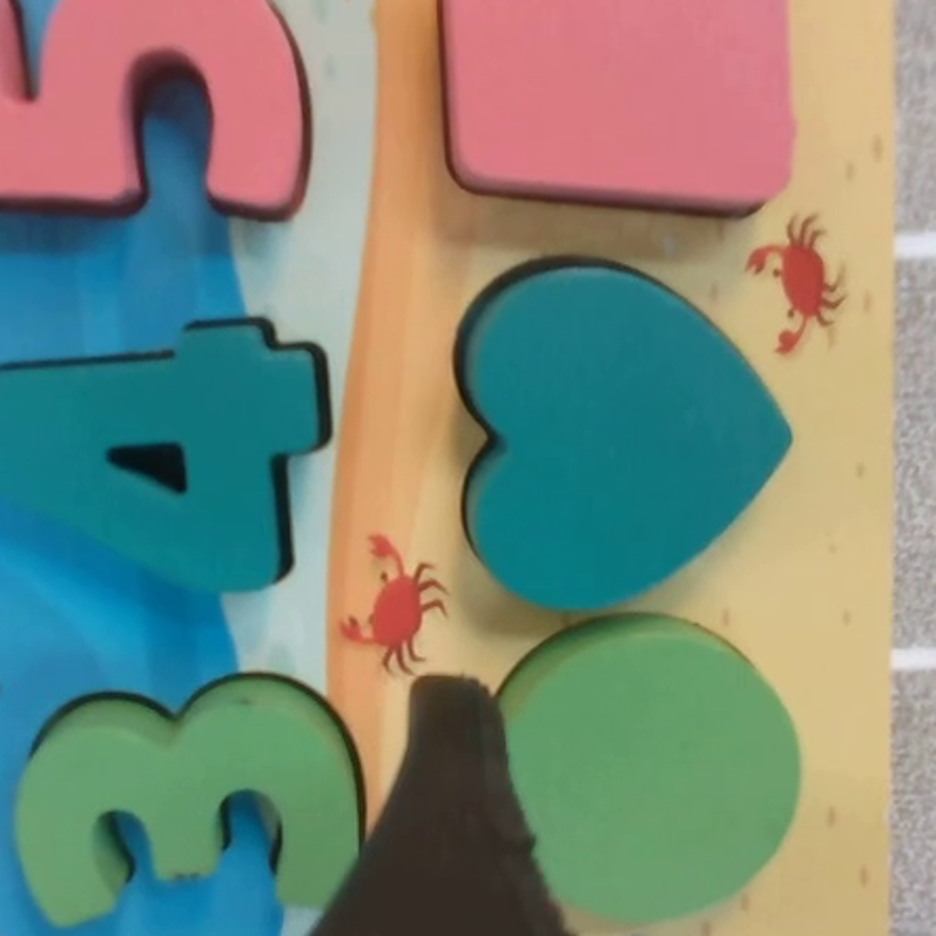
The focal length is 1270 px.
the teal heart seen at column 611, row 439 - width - 3.6 centimeters
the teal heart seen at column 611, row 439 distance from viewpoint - 13.4 centimeters
